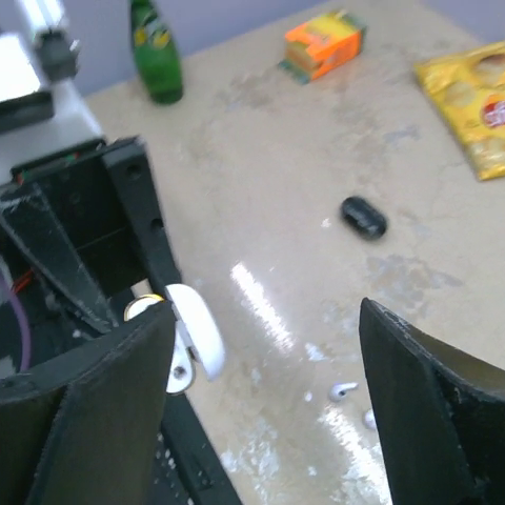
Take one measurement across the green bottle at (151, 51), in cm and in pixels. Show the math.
Actual span ≈ 6.0 cm
Endpoints: (133, 54), (176, 48)
Apparent span = √((176 − 133)² + (54 − 48)²) = 43 px
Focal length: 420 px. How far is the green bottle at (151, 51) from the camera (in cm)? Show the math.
Distance from the camera = focal length × actual span / apparent span = 420 × 6.0 / 43 = 58.6 cm
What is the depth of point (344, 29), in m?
0.660
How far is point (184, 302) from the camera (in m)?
0.203
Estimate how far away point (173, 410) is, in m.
0.430
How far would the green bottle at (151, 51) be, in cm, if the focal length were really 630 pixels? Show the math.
Distance from the camera = focal length × actual span / apparent span = 630 × 6.0 / 43 = 87.9 cm
